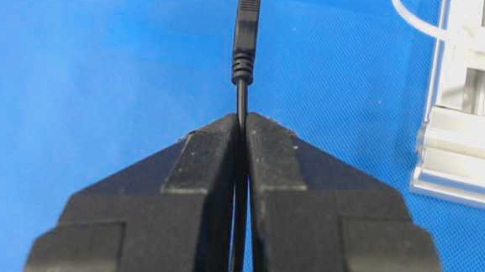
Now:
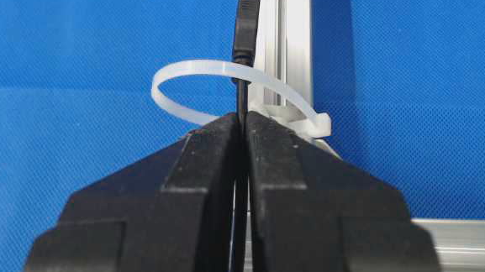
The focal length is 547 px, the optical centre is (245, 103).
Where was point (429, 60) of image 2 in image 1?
out of view
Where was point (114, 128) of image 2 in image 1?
[324, 36]
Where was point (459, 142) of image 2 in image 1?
out of view
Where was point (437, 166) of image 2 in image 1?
out of view
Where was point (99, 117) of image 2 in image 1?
[311, 26]
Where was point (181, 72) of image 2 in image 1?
out of view
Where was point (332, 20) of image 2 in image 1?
out of view
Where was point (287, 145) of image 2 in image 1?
on the gripper
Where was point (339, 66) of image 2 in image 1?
out of view
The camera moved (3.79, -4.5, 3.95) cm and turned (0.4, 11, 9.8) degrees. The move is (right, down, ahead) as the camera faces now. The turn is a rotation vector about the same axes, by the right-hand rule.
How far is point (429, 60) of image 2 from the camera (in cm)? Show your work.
Match in image 1: out of view, so can't triangulate
Depth ≈ 25.3 cm
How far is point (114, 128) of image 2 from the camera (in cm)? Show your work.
Match in image 1: (324, 36)
Lens distortion: small
With the camera's turn undone = (324, 36) rotated by (-0.4, -11, -9.8) degrees = (207, 37)
Disparity in x = 207 - 114 = 93 px
Pixels from centre = 207 - 245 = -38 px
Depth = (focal length * move right - pixels from centre * move ahead) / disparity = (547 * 3.79 - (-38) * 3.95) / 93 = (2073.13 - (-150.1)) / 93 = 2223.23 / 93 = 23.9 cm
